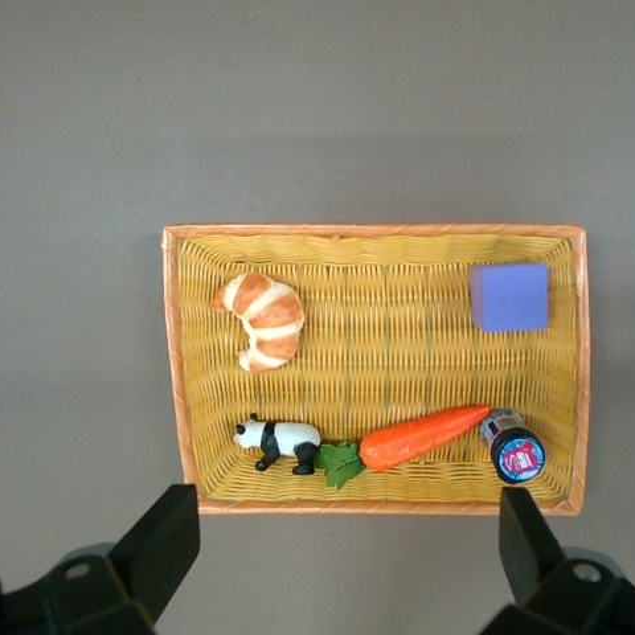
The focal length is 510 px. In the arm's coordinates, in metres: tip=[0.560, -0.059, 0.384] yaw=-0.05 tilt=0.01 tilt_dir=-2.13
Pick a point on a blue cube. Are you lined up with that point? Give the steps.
Blue cube: pixel (507, 291)
Going straight down, the gripper lands at: (373, 348)
Gap right in the image ≈ 0.126 m
Gap up in the image ≈ 0.058 m
Image right, in the arm's axes = (cos(yaw), sin(yaw)) = (cos(-0.05), sin(-0.05)) = (0.999, -0.050)
Image up, in the arm's axes = (-sin(yaw), cos(yaw)) = (0.050, 0.999)
Move = gap right × image right + gap up × image up = 0.126 × (0.999, -0.050) + 0.058 × (0.050, 0.999) = (0.129, 0.052) m
Goal = tip + move = (0.560, -0.059) + (0.129, 0.052) = (0.689, -0.007) m
Distance to move = √(0.129² + 0.052²) = 0.139 m
Lined up (within 0.02 m)? 0.139 ≥ 0.02, so no
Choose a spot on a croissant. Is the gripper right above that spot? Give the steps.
Croissant: pixel (266, 304)
Going straight down, the gripper lands at: (373, 348)
Gap right in the image ≈ -0.100 m
Gap up in the image ≈ 0.051 m
Image right, in the arm's axes = (cos(yaw), sin(yaw)) = (cos(-0.05), sin(-0.05)) = (0.999, -0.050)
Image up, in the arm's axes = (-sin(yaw), cos(yaw)) = (0.050, 0.999)
Move = gap right × image right + gap up × image up = -0.100 × (0.999, -0.050) + 0.051 × (0.050, 0.999) = (-0.097, 0.056) m
Goal = tip + move = (0.560, -0.059) + (-0.097, 0.056) = (0.463, -0.003) m
Distance to move = √((-0.097)² + 0.056²) = 0.112 m
Lined up (within 0.02 m)? 0.112 ≥ 0.02, so no
